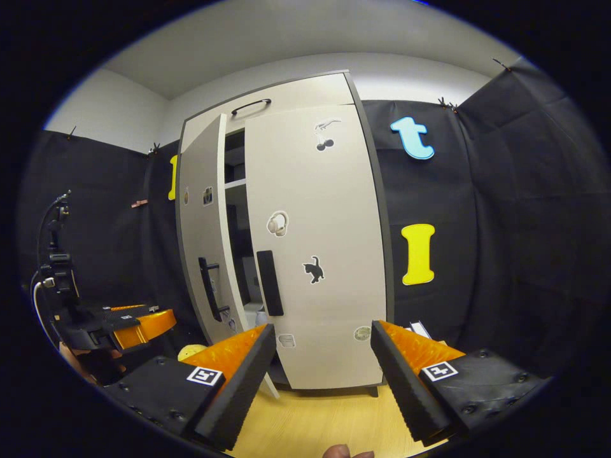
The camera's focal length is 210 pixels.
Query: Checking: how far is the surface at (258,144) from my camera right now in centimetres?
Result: 42 cm
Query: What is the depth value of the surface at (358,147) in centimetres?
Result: 39 cm
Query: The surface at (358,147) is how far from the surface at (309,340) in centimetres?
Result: 49 cm
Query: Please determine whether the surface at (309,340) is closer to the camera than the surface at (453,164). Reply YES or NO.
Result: YES
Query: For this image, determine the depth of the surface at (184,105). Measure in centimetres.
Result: 103 cm
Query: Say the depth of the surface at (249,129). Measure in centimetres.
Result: 43 cm
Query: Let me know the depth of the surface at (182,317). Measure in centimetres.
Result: 93 cm
